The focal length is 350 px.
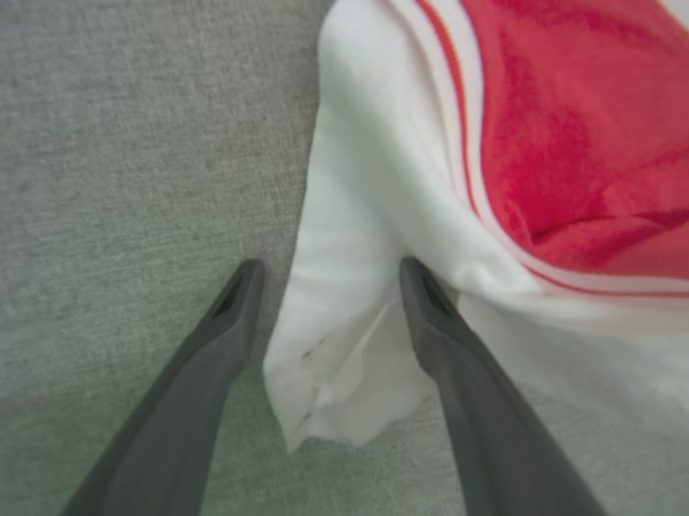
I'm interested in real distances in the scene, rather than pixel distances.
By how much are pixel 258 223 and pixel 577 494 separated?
0.078 meters

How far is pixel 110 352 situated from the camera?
0.084 metres

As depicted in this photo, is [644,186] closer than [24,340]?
No

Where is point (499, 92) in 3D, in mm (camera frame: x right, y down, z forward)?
(39, -42, 90)

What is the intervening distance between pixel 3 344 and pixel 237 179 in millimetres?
70

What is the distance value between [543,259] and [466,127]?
43 mm

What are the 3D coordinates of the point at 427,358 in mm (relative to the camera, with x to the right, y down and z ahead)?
(19, 23, 83)

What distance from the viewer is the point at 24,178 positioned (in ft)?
0.241

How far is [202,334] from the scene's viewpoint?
7.5 cm

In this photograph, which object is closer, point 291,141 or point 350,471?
point 291,141

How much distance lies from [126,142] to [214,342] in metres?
0.051

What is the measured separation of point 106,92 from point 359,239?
0.231 feet

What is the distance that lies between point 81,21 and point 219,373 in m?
0.085

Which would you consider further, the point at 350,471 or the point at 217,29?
the point at 350,471

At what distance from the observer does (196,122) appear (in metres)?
0.080

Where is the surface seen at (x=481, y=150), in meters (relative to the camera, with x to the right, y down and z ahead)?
(0.035, -0.028, 0.091)

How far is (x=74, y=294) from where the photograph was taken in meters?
0.080

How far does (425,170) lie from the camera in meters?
0.081

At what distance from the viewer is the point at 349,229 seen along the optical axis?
0.093m

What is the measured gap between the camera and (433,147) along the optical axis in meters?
0.084

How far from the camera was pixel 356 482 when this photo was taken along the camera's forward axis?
0.351 ft
